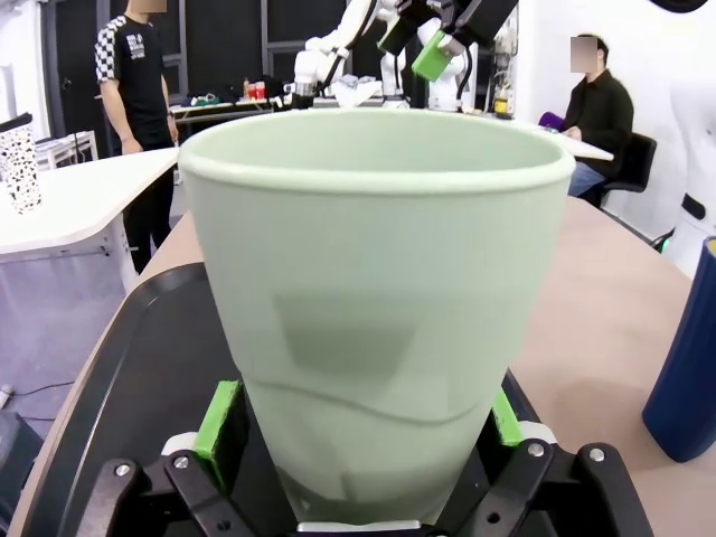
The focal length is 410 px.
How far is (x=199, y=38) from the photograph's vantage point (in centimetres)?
346.9

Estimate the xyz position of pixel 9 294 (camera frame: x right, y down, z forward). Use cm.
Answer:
(-218.0, 12.2, 186.6)

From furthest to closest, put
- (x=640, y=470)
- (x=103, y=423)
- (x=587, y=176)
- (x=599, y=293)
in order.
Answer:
(x=587, y=176), (x=599, y=293), (x=103, y=423), (x=640, y=470)

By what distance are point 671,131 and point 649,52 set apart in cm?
66.3

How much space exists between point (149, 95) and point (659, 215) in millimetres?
3404

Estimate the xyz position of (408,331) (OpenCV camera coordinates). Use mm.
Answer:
(8, 9, 64)

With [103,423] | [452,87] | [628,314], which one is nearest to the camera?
[103,423]

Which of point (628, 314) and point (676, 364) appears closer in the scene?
point (676, 364)

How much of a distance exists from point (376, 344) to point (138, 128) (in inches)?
77.23

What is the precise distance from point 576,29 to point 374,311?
13.534 ft

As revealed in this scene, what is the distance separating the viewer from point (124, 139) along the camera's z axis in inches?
59.03

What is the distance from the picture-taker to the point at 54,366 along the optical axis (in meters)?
1.37

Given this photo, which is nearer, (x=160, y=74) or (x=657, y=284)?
(x=657, y=284)

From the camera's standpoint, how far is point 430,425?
79mm

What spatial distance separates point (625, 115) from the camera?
6.399ft

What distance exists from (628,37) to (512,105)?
66.38 inches

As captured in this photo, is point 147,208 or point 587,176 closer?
point 147,208

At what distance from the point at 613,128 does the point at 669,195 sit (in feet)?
2.77

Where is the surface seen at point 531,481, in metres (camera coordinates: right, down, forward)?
(0.041, 0.048, 0.080)

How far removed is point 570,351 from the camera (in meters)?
0.26

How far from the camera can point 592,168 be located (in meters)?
2.22

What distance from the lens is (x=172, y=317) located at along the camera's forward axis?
0.30 meters

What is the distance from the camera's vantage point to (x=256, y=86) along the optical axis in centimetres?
334.2
